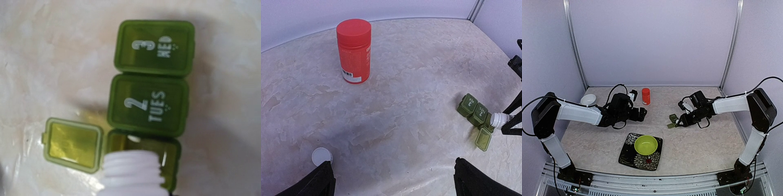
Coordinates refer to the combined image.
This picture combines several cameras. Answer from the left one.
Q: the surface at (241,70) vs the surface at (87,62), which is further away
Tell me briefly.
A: The surface at (87,62) is more distant.
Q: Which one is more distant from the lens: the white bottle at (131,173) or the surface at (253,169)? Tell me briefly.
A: Probably the surface at (253,169).
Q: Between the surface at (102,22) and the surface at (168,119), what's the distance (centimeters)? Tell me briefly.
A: Just about 8.6 centimetres.
